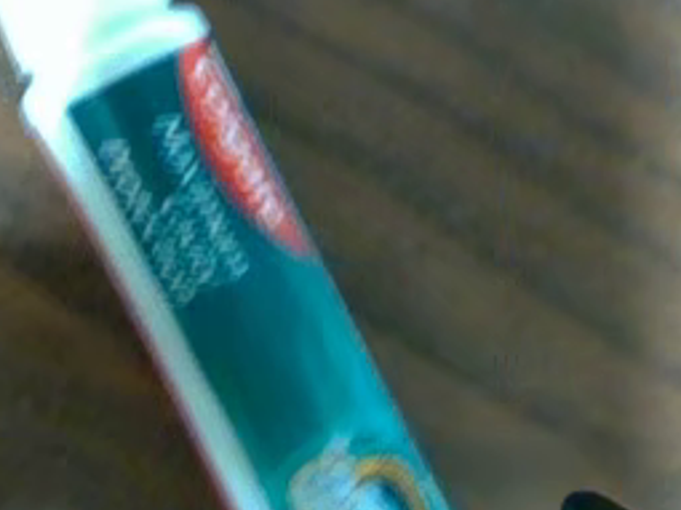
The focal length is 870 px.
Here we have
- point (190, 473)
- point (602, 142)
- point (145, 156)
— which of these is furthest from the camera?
point (602, 142)

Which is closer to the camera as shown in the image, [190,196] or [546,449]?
[190,196]

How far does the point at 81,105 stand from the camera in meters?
0.083

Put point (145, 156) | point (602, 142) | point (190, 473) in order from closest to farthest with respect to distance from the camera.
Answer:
point (145, 156)
point (190, 473)
point (602, 142)

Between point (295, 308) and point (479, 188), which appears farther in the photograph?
point (479, 188)

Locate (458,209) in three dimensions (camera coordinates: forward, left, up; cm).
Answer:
(12.2, -1.5, 0.6)

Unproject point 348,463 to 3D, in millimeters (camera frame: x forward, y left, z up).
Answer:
(95, 0, -22)

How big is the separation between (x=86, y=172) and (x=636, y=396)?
86mm

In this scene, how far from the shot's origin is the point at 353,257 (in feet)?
0.381

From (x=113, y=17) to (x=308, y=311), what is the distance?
36 mm

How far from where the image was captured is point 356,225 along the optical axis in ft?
0.382

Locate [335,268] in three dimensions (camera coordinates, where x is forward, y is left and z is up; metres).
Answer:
(0.115, 0.001, -0.002)

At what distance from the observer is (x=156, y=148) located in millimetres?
84

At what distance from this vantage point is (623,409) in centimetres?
13.1

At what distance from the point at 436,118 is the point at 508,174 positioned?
0.013 metres

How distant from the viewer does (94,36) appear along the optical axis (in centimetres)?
8.4

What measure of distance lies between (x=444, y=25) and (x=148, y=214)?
0.056 metres

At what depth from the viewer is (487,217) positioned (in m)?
0.124

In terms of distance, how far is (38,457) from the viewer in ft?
0.331

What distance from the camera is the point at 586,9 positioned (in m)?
0.129

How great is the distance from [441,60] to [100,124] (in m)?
0.055

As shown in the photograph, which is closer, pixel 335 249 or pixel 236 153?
pixel 236 153

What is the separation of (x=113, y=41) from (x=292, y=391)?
0.041 metres
